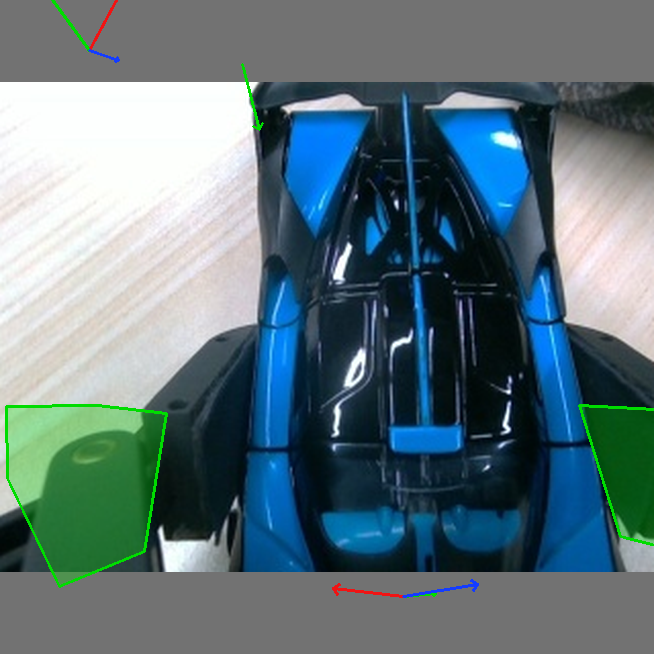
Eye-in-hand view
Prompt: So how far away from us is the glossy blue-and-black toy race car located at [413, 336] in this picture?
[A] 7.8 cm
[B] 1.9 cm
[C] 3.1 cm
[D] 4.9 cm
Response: A

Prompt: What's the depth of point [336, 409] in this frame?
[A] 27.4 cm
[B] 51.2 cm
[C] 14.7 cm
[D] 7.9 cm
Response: D

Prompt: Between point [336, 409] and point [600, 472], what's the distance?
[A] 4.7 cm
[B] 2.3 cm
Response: A

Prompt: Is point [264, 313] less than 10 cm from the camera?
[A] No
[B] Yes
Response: B

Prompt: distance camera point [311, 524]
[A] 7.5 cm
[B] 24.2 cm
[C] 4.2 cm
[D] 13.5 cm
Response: A

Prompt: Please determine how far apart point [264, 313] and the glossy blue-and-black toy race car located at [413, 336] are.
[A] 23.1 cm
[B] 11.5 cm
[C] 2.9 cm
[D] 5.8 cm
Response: C

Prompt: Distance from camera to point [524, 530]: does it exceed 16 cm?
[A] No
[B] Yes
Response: A

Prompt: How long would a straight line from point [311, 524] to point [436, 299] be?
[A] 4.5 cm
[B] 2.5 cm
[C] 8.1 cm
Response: A

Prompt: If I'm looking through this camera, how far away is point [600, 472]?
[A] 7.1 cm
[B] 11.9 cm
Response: A

